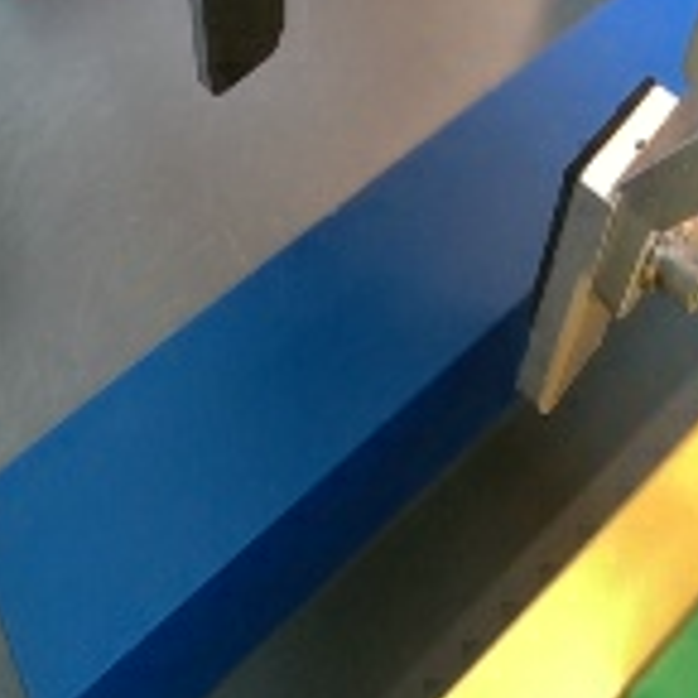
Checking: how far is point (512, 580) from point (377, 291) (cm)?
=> Looks like 5.6 cm.
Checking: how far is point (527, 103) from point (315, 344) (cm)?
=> Looks like 6.8 cm.
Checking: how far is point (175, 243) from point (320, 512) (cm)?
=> Looks like 8.9 cm.
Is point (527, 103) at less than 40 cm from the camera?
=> Yes.
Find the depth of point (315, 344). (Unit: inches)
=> Looks like 5.7 in.
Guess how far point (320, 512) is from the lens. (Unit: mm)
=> It's roughly 141 mm from the lens.
